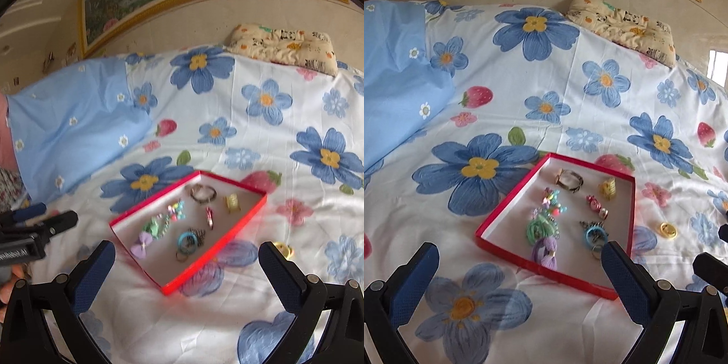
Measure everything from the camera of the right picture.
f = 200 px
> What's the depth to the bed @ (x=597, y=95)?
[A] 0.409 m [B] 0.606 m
B
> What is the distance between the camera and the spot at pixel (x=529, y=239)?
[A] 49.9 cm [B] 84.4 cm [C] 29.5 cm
C
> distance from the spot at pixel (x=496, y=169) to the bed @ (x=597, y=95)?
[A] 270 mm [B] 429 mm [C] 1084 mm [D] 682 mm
B
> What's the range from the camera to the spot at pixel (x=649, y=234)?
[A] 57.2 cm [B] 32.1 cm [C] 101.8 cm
B
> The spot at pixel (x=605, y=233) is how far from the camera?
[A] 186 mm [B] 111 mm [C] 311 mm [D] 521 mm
C
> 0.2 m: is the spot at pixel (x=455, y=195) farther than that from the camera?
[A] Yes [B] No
A
